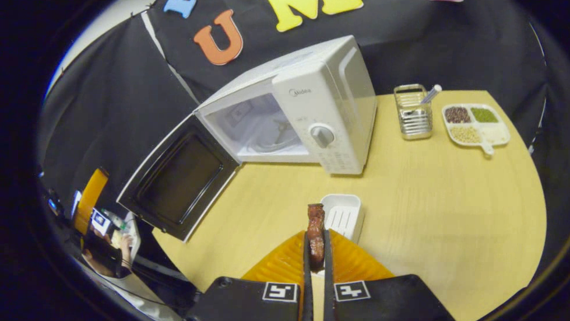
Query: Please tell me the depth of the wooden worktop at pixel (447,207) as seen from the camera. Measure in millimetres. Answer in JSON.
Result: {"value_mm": 208}
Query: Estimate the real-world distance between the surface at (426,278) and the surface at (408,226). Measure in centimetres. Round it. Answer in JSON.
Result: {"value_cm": 11}
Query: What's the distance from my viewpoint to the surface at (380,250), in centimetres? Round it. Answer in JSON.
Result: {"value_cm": 23}
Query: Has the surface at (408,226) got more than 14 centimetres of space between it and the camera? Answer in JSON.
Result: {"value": true}
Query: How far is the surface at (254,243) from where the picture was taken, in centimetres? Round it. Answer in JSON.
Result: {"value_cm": 35}
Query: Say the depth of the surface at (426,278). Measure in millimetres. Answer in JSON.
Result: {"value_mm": 150}
